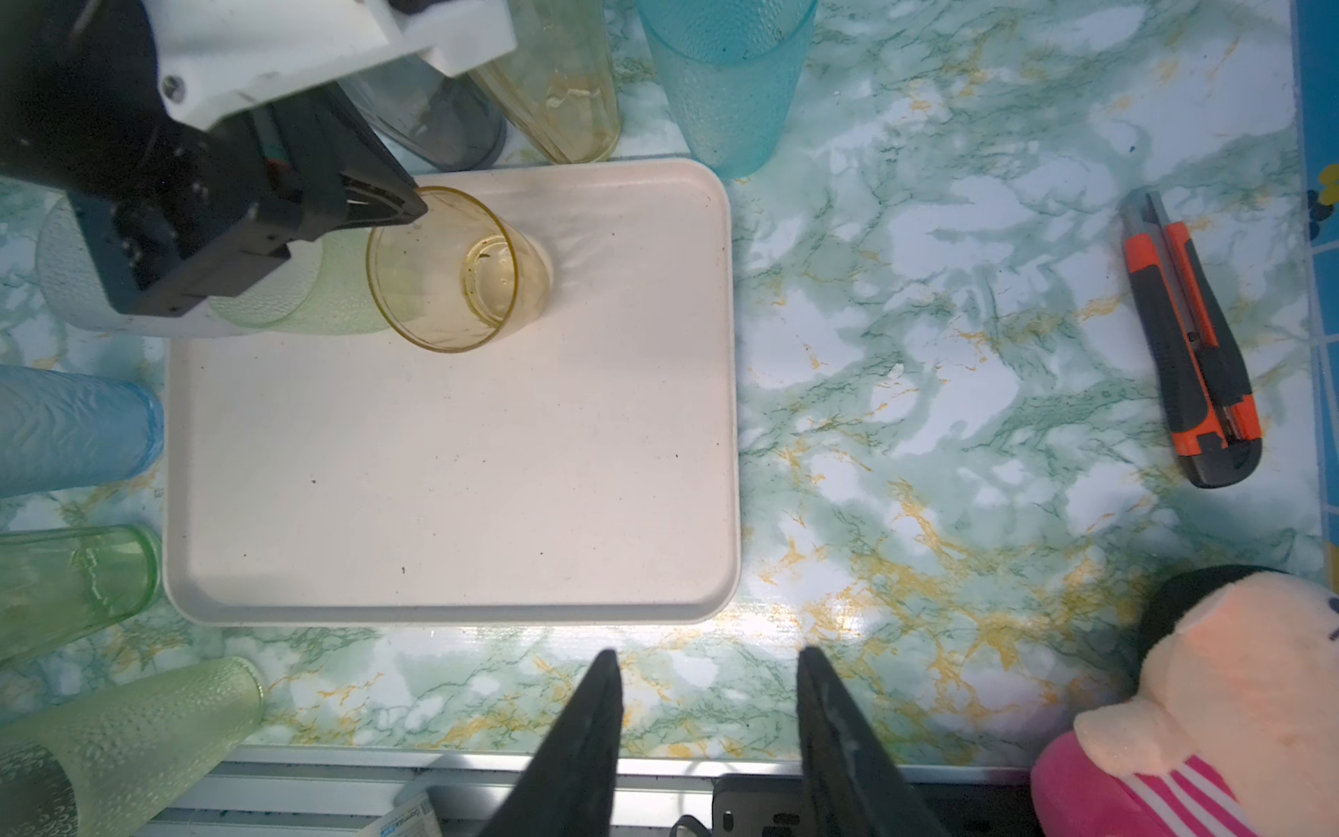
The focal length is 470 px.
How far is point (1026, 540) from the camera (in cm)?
28.5
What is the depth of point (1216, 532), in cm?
27.8
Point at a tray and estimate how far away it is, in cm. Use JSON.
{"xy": [392, 483], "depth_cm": 31.0}
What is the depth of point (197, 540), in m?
0.318
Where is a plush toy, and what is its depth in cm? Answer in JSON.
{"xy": [1211, 757], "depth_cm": 21.6}
